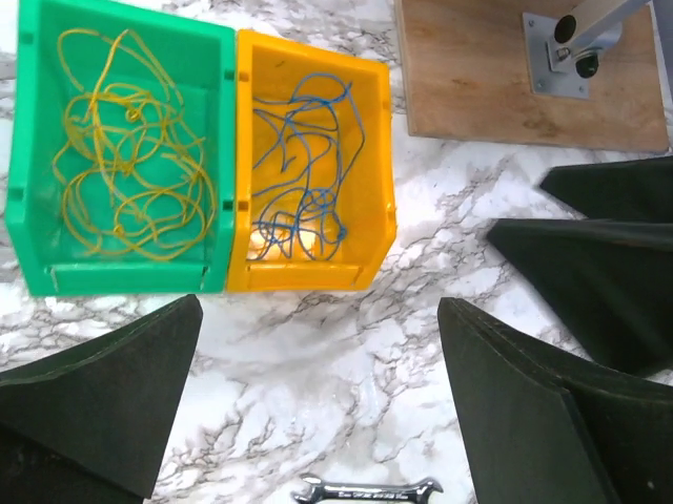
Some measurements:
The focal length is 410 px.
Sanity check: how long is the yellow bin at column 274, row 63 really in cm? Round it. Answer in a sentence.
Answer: Lengthwise, the yellow bin at column 274, row 63 comes in at around 18 cm.
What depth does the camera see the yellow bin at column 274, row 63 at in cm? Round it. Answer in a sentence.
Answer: The depth of the yellow bin at column 274, row 63 is 30 cm.
